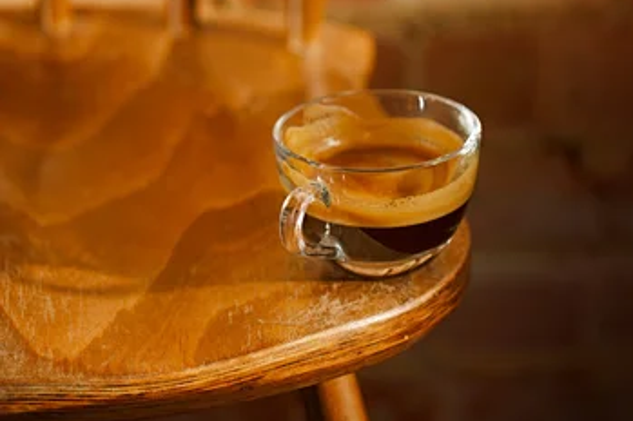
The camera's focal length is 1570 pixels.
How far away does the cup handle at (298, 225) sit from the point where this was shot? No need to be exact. Roughly 645 mm.
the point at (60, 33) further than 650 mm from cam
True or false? true
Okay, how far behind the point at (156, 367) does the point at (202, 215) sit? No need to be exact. Roughly 95 mm farther from the camera.
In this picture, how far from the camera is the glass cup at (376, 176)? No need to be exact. It's about 645 mm away.
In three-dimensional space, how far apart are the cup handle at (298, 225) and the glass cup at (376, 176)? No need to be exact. Approximately 38 mm.
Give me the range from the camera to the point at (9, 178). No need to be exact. About 732 mm.
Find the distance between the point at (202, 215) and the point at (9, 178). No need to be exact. Close to 101 mm.
